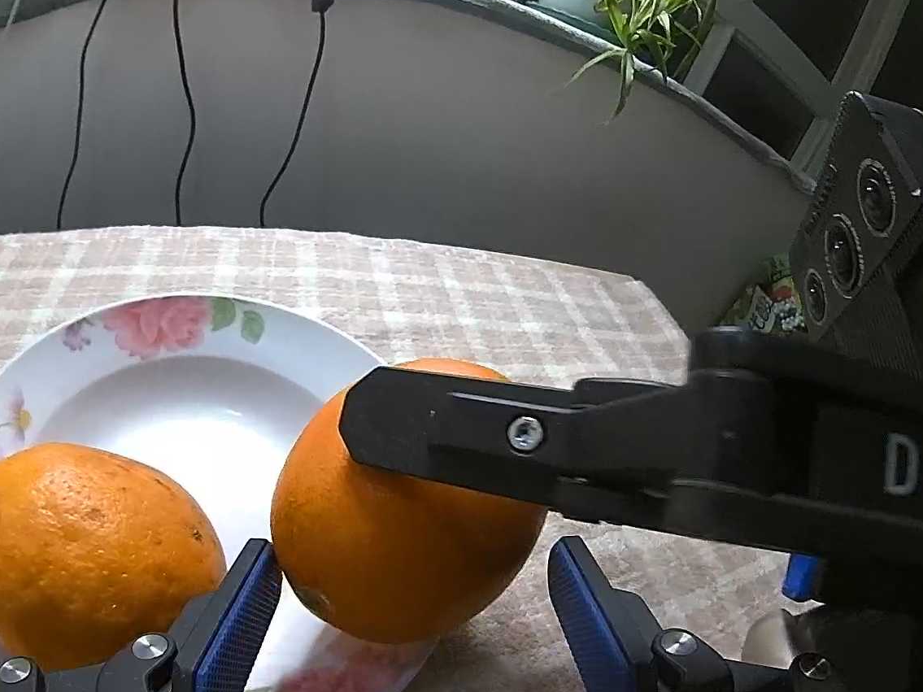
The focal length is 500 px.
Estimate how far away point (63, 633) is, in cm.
7.5
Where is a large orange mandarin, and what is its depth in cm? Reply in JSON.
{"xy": [388, 555], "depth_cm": 9.5}
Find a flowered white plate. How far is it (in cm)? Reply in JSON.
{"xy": [193, 386], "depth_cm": 18.8}
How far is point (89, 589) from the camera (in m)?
0.078
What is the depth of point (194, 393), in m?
0.188
